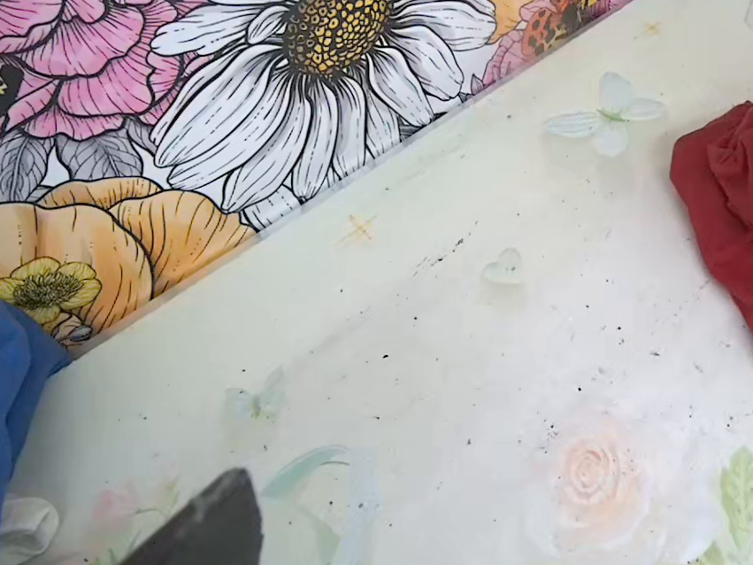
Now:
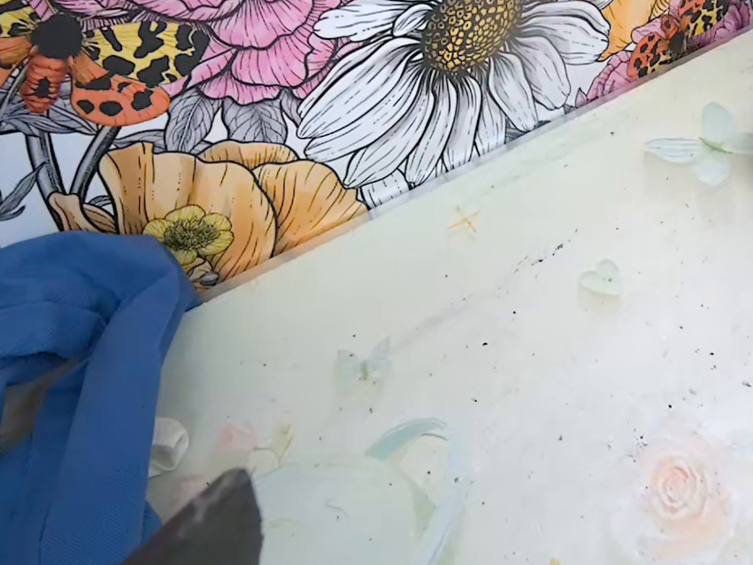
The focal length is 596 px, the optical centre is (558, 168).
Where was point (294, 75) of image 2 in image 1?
[137, 100]
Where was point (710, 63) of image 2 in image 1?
[604, 32]
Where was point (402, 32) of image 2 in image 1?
[258, 38]
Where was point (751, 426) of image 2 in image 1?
[662, 396]
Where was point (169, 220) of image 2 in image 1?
[16, 278]
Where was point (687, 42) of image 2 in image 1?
[581, 13]
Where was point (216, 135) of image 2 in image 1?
[55, 178]
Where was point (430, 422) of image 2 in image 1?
[330, 449]
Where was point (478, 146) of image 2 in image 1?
[371, 148]
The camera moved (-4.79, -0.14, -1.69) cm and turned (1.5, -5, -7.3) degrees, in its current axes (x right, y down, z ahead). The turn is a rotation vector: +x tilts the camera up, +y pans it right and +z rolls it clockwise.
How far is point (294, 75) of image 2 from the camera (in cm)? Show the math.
Match in image 1: (137, 100)
Lens distortion: small
Without the rotation = (137, 100) rotated by (-1.5, 5, 7.3) degrees = (222, 72)
Shift in x = 222 - 294 = -72 px
Pixels from centre = 222 - 558 = -336 px
Depth = (focal length * move right - pixels from centre * move ahead) / shift = (596 * (-4.79) - (-336) * (-1.69)) / (-72) = (-2854.84 - 567.84) / (-72) = -3422.68 / (-72) = 47.5 cm
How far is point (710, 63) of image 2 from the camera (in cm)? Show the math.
Match in image 1: (604, 32)
Lens distortion: small, but non-square pixels can throw off triangulation
Estimated depth ~ 69.0 cm
